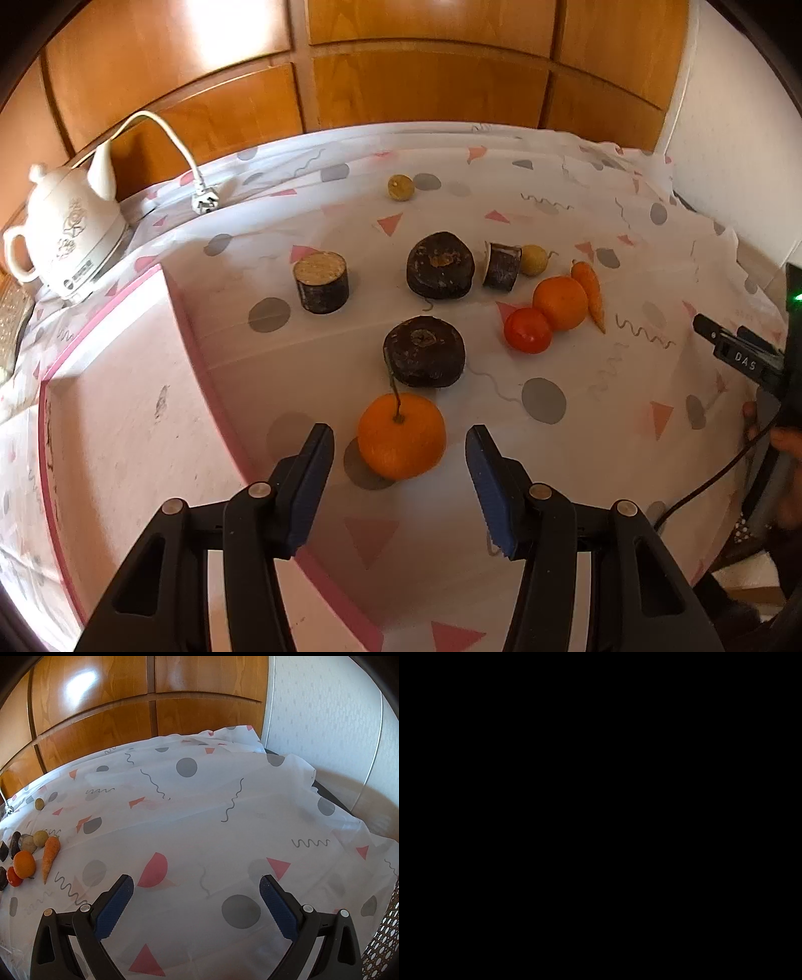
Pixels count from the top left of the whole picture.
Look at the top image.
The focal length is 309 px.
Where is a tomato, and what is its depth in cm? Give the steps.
Location: (528, 329)
Edge pixels: (522, 307), (533, 354)
Size in the image = √((533 - 522)² + (354 - 307)²) = 48 px
Real size ≈ 2.9 cm
Distance from the camera = focal length × real size / size in the image = 309 × 2.9 / 48 = 18.7 cm
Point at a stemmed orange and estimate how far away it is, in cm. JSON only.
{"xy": [401, 435], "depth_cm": 12.3}
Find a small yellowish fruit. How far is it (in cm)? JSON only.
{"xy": [534, 260], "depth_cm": 21.3}
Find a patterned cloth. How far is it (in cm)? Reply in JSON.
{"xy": [577, 451], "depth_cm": 14.6}
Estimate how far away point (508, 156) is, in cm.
30.3
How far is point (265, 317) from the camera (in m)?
0.20
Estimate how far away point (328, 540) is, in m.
0.12
